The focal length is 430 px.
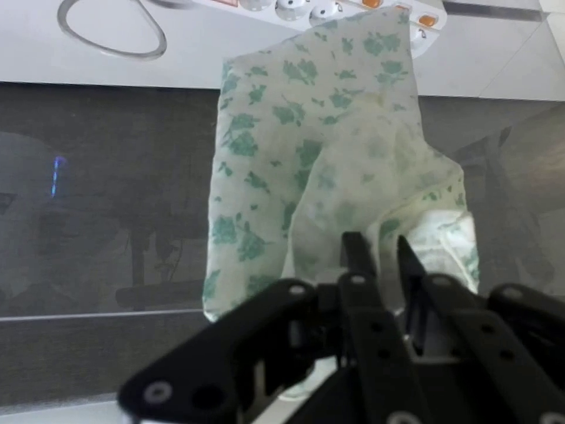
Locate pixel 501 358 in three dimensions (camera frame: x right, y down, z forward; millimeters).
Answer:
(45, 30, 86)

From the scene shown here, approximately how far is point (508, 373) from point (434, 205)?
0.091 meters

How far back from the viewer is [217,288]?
0.590 feet

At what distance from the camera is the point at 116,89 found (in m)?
0.641

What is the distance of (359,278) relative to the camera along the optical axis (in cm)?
12.7

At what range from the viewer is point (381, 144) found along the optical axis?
0.176 meters

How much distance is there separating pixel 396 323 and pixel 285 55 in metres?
0.163

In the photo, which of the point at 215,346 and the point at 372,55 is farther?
the point at 372,55

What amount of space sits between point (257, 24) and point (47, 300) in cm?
41.6

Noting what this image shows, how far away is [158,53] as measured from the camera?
571 mm

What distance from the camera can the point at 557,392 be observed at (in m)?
0.074

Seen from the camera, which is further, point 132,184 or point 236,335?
point 132,184

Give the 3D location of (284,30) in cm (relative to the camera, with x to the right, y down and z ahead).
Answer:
(0.3, -23.6, 56.2)

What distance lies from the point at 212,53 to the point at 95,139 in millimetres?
200

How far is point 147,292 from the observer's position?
0.533m

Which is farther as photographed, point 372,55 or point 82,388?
point 82,388

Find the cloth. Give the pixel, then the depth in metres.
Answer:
[255, 171], 0.196 metres

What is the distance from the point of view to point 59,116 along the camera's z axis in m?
0.608
